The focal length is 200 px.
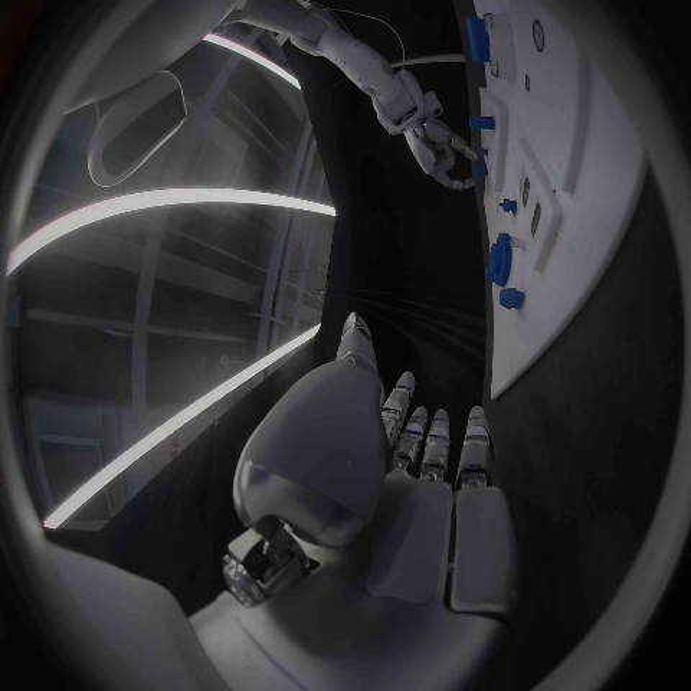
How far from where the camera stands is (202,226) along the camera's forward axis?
1593 mm

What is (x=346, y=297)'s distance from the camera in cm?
139.2

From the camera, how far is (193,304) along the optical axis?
63.67 inches

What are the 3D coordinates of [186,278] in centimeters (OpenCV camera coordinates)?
(-151.5, -51.0, 143.4)

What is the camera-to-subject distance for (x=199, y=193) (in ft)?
3.461

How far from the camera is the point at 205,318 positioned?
1.742m

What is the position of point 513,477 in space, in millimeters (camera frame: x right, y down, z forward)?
(120, 77, 103)

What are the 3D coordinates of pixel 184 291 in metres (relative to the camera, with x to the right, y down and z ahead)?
(-1.613, -0.436, 1.522)

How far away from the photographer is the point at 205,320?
1745 millimetres

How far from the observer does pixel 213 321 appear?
5.984ft

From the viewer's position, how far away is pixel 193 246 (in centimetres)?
156.4

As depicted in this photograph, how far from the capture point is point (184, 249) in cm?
149.8
